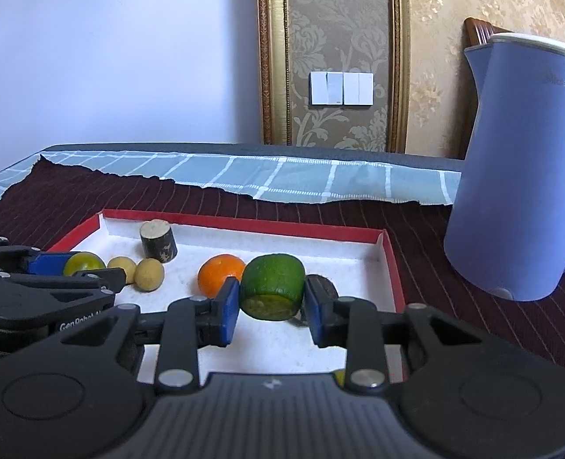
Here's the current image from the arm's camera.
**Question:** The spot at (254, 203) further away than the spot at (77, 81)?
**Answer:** no

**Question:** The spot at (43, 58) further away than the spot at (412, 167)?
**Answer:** yes

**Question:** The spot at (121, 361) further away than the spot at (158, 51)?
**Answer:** no

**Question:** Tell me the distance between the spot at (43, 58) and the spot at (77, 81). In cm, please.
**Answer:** 17.3 cm

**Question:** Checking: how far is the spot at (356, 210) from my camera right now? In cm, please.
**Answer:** 39.2 cm

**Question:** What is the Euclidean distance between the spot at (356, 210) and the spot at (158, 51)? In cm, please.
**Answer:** 78.5 cm

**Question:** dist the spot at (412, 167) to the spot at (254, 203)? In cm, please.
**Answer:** 27.4 cm

